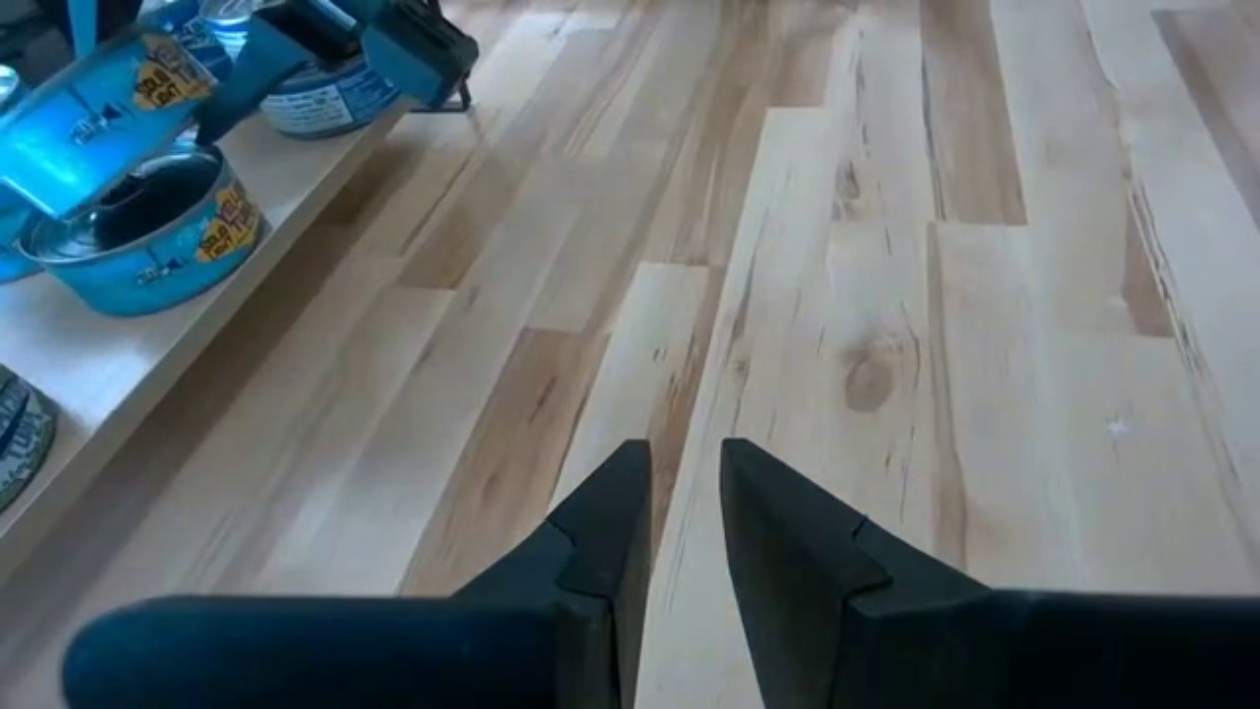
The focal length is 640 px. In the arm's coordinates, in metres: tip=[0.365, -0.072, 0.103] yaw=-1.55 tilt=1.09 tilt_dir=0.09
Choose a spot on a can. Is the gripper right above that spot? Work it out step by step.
Can: pixel (172, 229)
Going straight down, the gripper lands at: (720, 671)
Gap right in the image ~ -0.206 m
Gap up in the image ~ 0.153 m
Image right, in the arm's axes = (cos(yaw), sin(yaw)) = (cos(-1.55), sin(-1.55)) = (0.021, -1.000)
Image up, in the arm's axes = (-sin(yaw), cos(yaw)) = (1.000, 0.021)
Move = gap right * image right + gap up * image up = -0.206 * (0.021, -1.000) + 0.153 * (1.000, 0.021) = (0.149, 0.209) m
Target = tip + move = (0.365, -0.072) + (0.149, 0.209) = (0.514, 0.137) m
Length of the move = sqrt(0.149**2 + 0.209**2) = 0.257 m
Lined up (within 0.02 m)? 0.257 >= 0.02, so no
